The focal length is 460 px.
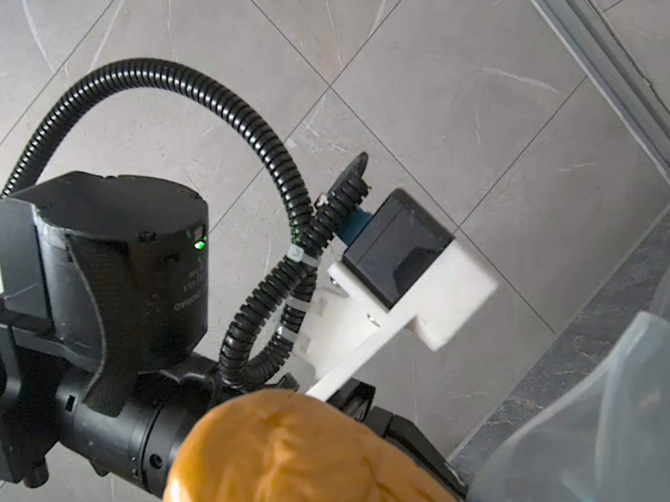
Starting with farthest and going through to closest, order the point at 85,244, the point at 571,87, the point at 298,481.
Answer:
the point at 571,87, the point at 85,244, the point at 298,481

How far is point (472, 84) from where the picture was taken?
0.655 m

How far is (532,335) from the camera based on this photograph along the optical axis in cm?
67.9

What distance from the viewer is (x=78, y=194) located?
0.168 meters

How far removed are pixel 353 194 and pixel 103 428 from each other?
5.12 inches

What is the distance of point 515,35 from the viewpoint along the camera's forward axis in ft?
2.161

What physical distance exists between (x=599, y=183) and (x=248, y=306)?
26.59 inches

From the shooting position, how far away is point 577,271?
2.243 feet

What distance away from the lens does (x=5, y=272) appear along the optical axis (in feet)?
0.554

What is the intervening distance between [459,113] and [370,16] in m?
0.165

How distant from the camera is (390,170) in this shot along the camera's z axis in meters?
0.647

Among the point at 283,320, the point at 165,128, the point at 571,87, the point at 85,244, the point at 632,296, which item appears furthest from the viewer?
the point at 571,87

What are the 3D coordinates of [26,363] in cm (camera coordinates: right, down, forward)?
(-11.9, 4.1, 17.4)

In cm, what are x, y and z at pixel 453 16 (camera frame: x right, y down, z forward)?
(15.7, -28.6, 64.9)

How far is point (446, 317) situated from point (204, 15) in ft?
1.937

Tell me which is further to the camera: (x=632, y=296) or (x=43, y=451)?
(x=632, y=296)

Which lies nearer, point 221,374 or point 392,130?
point 221,374

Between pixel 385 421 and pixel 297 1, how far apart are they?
0.577 metres

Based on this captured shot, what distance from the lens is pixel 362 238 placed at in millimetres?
152

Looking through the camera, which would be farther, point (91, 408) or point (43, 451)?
point (43, 451)

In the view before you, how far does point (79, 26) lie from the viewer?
60.2cm

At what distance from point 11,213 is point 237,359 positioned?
0.090 metres

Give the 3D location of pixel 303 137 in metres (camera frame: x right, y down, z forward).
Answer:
(-0.042, -0.136, 0.634)
